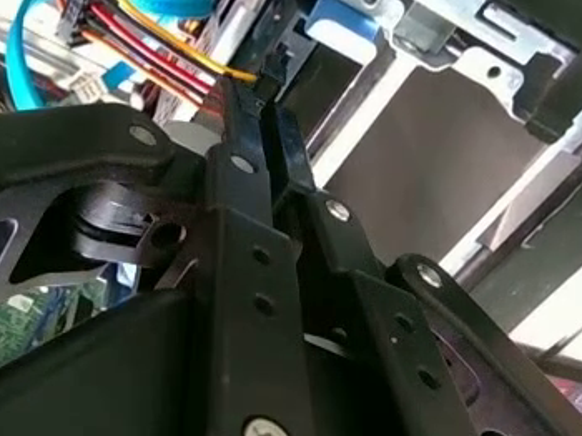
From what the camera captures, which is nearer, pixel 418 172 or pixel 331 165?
pixel 331 165

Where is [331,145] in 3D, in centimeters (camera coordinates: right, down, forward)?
(1.0, -1.9, 17.3)

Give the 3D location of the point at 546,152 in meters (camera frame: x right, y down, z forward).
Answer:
(0.060, -0.016, 0.165)

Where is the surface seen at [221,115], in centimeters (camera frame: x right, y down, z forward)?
(-1.5, -2.2, 14.0)

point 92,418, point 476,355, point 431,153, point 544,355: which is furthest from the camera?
point 544,355

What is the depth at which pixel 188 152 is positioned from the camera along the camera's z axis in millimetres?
121

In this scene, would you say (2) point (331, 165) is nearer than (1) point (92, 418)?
No

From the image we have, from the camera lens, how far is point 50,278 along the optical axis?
0.11 metres

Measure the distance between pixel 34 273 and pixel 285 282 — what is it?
43 millimetres

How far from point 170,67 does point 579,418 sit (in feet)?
0.35

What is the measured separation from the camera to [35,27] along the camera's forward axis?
0.30m

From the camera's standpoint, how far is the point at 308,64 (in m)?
0.16

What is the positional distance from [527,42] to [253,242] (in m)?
0.09

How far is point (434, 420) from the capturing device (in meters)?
0.08

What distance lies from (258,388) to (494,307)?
0.406 ft

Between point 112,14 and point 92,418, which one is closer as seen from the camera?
point 92,418

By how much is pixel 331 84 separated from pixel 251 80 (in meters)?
0.02

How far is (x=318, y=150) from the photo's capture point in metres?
0.18

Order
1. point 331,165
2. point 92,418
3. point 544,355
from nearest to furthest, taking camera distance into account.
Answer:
point 92,418 < point 331,165 < point 544,355

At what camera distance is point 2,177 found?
82 mm

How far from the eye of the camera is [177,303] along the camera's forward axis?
87 millimetres

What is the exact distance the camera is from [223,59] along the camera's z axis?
0.548 feet
